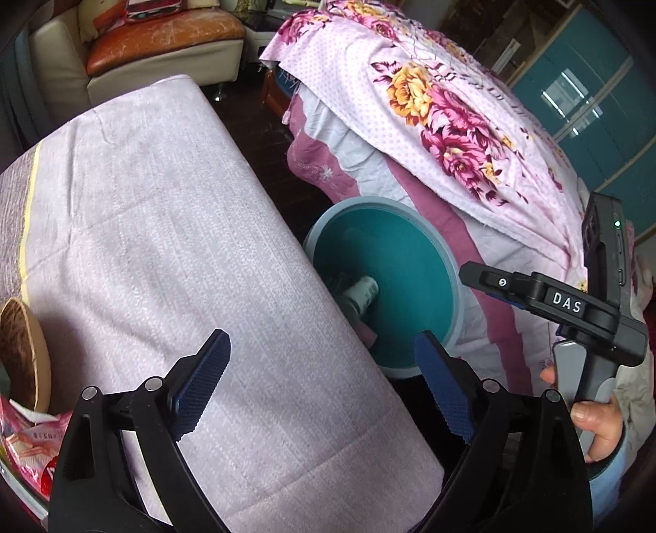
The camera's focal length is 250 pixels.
The surface at [206, 128]: less than 44cm from camera?
[A] No
[B] Yes
Answer: B
Does the surface at [386, 76] lie farther from the camera than the surface at [169, 101]?
[A] Yes
[B] No
Answer: A
If you measured straight from the surface at [309, 338] to the surface at [169, 101] with a ruler, what would you get?
[A] 64cm
[B] 16cm
[C] 32cm
[D] 127cm
Answer: C
Which is at a greater distance from the camera, the surface at [120, 155] or the surface at [293, 60]?
[A] the surface at [120, 155]
[B] the surface at [293, 60]
Answer: B
